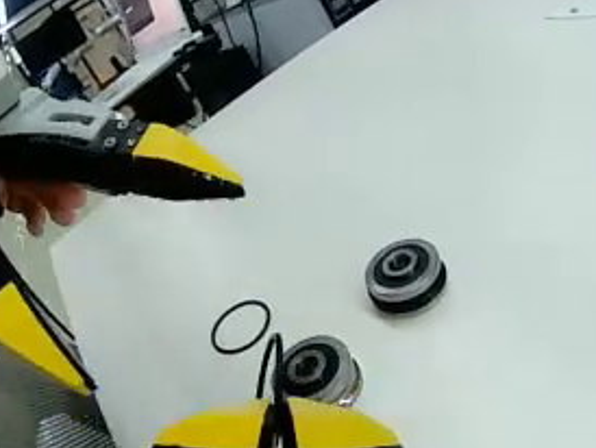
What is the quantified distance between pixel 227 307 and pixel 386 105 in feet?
0.85

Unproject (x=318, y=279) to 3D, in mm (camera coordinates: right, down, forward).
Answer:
(13, 36, 293)

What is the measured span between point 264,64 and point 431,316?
259.4cm

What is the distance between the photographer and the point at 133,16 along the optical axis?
0.90 metres

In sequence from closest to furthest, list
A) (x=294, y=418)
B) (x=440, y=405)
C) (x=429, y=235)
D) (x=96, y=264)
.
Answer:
(x=294, y=418), (x=440, y=405), (x=429, y=235), (x=96, y=264)

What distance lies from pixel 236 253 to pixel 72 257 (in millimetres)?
291

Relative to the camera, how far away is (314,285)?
290 millimetres

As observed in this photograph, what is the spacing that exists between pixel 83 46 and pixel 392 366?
415.0 centimetres

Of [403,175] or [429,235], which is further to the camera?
[403,175]

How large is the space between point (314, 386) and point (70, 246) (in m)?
0.48

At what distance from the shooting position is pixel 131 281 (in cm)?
40.7

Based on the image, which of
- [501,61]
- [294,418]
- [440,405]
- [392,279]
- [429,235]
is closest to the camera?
[294,418]

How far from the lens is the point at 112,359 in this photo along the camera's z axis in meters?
0.32

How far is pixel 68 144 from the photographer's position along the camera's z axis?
0.18 meters

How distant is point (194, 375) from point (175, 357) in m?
0.03

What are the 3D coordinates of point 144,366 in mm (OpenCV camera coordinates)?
(-106, 102, 301)

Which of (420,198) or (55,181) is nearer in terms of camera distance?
(55,181)

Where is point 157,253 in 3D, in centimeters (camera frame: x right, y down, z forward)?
(-13.4, 3.0, 42.8)

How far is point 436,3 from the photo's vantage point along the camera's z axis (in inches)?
25.95

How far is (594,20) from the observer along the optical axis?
1.222 feet

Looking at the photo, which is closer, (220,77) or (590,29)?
(590,29)

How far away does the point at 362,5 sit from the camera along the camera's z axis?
2.20 m

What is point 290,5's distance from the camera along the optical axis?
7.119 feet
